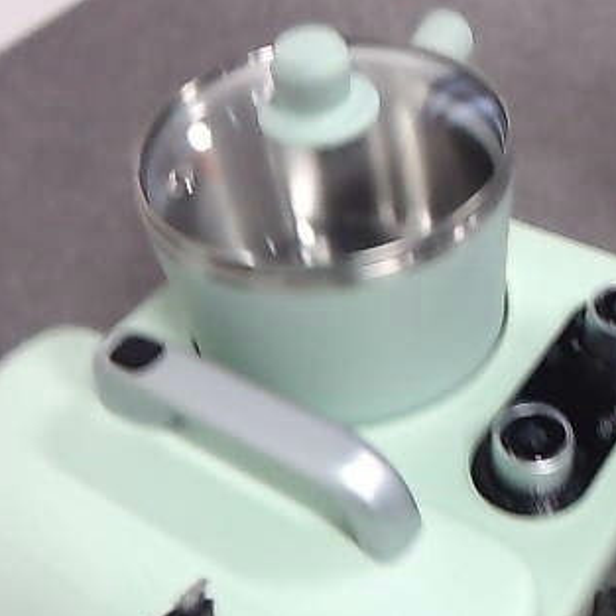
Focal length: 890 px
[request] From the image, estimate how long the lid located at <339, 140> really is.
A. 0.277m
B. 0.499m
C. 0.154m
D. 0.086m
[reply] C
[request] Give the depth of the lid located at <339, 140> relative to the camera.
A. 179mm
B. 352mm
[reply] B
